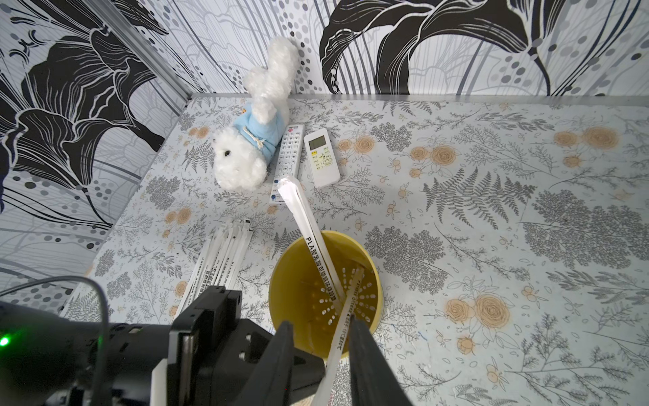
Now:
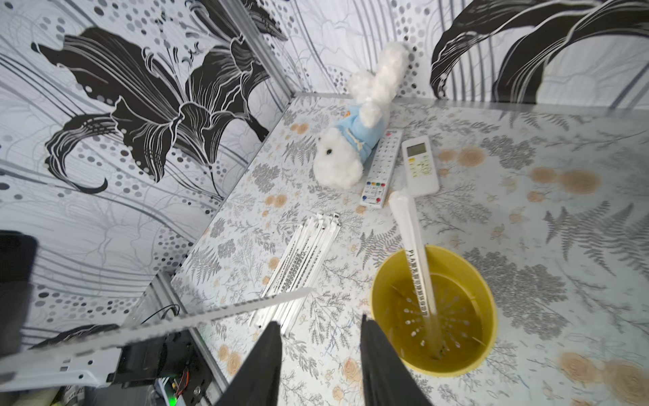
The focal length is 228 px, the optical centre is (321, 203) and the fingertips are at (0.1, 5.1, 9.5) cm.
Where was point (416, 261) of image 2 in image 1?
[315, 247]
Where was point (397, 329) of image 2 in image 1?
[314, 322]
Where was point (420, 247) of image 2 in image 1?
[316, 232]
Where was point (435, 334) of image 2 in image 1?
[345, 315]
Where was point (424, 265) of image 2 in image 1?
[323, 249]
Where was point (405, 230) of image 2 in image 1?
[299, 217]
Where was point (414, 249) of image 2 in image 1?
[311, 236]
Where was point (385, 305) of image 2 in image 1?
[299, 301]
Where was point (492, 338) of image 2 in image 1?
[377, 306]
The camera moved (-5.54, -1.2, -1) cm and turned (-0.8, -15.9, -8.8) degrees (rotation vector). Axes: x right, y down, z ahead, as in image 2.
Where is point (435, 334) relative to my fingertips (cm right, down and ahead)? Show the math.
In image 1: (345, 315)
Lens distortion: small
With the camera's turn undone = (345, 315) rotated by (0.8, 15.9, 8.8) degrees = (393, 325)
Shift in x = 393 - 435 = -42 px
Pixels from centre = 393 - 321 = 72 px
Depth = (focal length · move right - pixels from centre · move ahead) / shift = (228 · (-5.54) - 72 · (-1)) / (-42) = (-1263.12 - (-72)) / (-42) = -1191.12 / (-42) = 28.4 cm
Right of the camera ≈ 14.3 cm
Down from the camera ≈ 15.3 cm
Offset = (right, down, depth) - fingertips = (14.3, 15.3, 28.4) - (0.1, 5.1, 9.5) = (14.2, 10.2, 18.9) cm
Between the fingers? no
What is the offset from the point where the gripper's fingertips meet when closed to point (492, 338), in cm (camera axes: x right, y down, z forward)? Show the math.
In image 1: (377, 306)
Lens distortion: small
With the camera's turn undone = (377, 306) rotated by (0.8, 15.9, 8.8) degrees = (431, 326)
Shift in x = 431 - 492 = -61 px
Pixels from centre = 431 - 321 = 110 px
Depth = (focal length · move right - pixels from centre · move ahead) / shift = (228 · (-5.54) - 110 · (-1)) / (-61) = (-1263.12 - (-110)) / (-61) = -1153.12 / (-61) = 18.9 cm
Right of the camera ≈ 14.2 cm
Down from the camera ≈ 10.5 cm
Offset = (right, down, depth) - fingertips = (14.2, 10.5, 18.9) - (0.1, 5.1, 9.5) = (14.1, 5.4, 9.4) cm
Between the fingers? no
